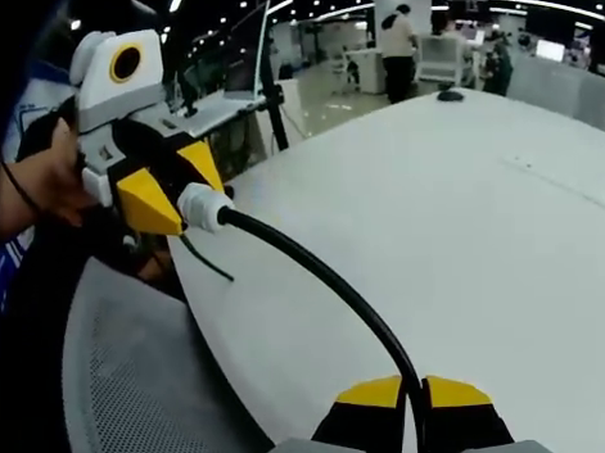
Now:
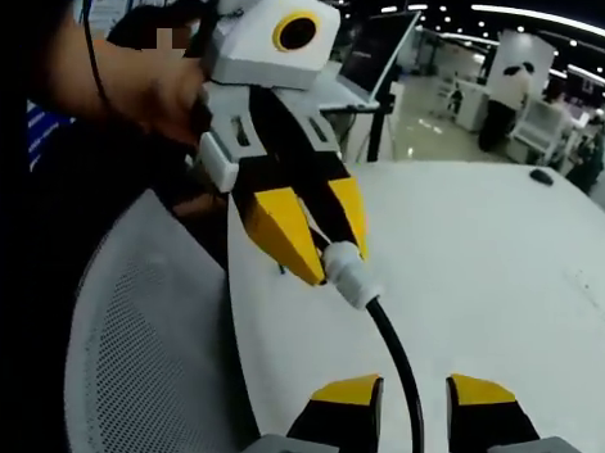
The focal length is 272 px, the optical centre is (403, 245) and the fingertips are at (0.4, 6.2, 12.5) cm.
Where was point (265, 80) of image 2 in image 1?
[119, 111]
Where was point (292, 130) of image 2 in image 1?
[144, 132]
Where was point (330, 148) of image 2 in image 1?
[180, 130]
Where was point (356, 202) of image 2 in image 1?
[206, 156]
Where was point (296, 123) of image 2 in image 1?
[147, 127]
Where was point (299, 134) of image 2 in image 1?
[150, 132]
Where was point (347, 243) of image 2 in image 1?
[194, 183]
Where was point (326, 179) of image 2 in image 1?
[176, 150]
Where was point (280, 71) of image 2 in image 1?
[127, 98]
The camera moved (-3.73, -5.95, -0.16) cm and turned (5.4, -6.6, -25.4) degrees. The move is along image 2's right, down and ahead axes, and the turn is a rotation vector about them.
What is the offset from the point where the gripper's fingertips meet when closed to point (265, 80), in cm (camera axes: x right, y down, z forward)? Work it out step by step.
In image 1: (119, 111)
Lens distortion: too large to triangulate
Depth by eye: about 13.4 cm
Right of the camera: about -8.9 cm
Down from the camera: about -10.6 cm
Offset = (right, down, depth) - fingertips = (-8.9, -10.6, 13.4) - (0.4, 6.2, 12.5) = (-9.3, -16.8, 0.9) cm
Would closing now pinch that exact spot? no
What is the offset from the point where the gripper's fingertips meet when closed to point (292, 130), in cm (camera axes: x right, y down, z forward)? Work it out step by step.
In image 1: (144, 132)
Lens distortion: too large to triangulate
Depth by eye: about 14.6 cm
Right of the camera: about -6.8 cm
Down from the camera: about -7.1 cm
Offset = (right, down, depth) - fingertips = (-6.8, -7.1, 14.6) - (0.4, 6.2, 12.5) = (-7.2, -13.3, 2.1) cm
Would closing now pinch that exact spot? no
